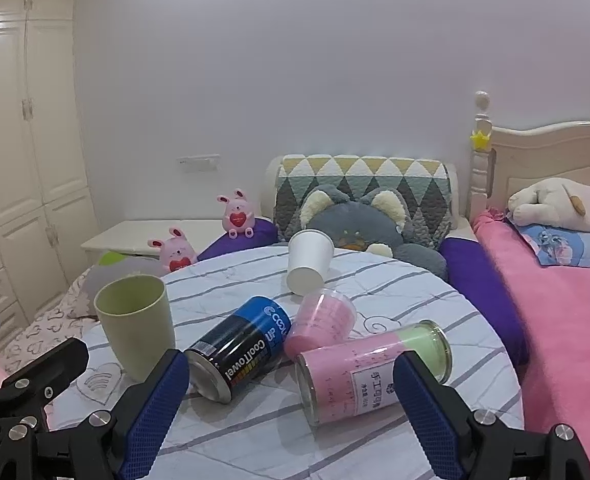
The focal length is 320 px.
| measured depth of the pink-green jar at [371, 375] | 22.6 centimetres |
| excess range of the surface at [304, 324] relative to the round striped table at [295, 475] | 10.8 centimetres |
| the grey plush cushion at [361, 223] behind the blue-black can at [240, 346] (depth) | 71.9 centimetres |
| the white paper cup at [309, 260] distance from viewpoint | 43.5 centimetres |
| estimated depth of the pink plastic cup at [321, 323] | 29.9 centimetres |
| the surface at [535, 176] minus the surface at [499, 329] depth | 47.8 centimetres |
| the green cup at [136, 325] z distance from camera | 25.3 centimetres |
| the surface at [394, 44] camera distance | 101.6 centimetres |
